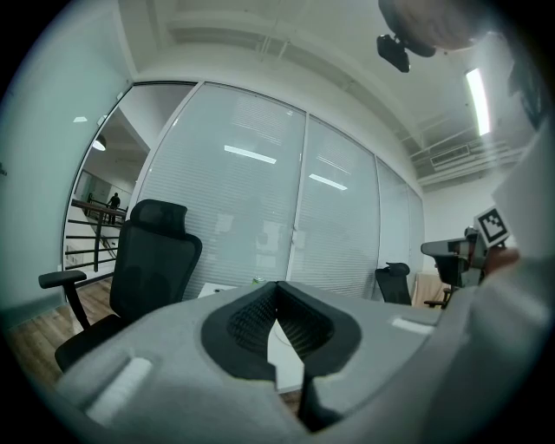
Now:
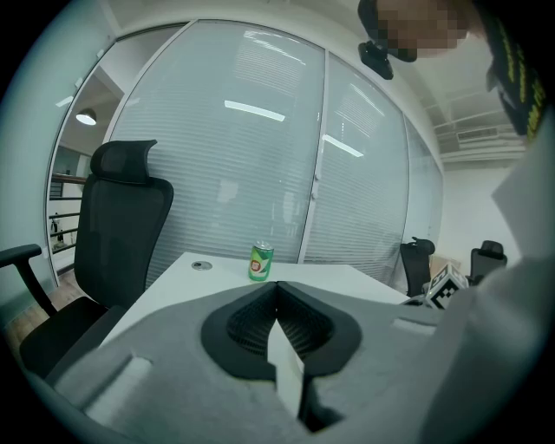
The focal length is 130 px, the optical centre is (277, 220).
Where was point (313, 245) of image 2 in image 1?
[297, 272]
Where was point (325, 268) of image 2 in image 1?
hidden
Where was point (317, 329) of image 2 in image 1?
on the gripper
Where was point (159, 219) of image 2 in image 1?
[192, 261]
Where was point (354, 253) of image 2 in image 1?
[330, 280]
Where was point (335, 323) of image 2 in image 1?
on the gripper
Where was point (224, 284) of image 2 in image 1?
hidden
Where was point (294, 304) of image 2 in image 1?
on the gripper
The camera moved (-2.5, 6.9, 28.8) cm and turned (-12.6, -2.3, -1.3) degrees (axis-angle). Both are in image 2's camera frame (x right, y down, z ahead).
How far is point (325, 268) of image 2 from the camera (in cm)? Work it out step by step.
Same point in image 1: hidden, so can't triangulate
Depth by eye ≈ 57.5 cm
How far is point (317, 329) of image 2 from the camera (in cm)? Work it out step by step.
Same point in image 1: it moves with the camera, so can't triangulate
Depth by eye ≈ 6.0 cm
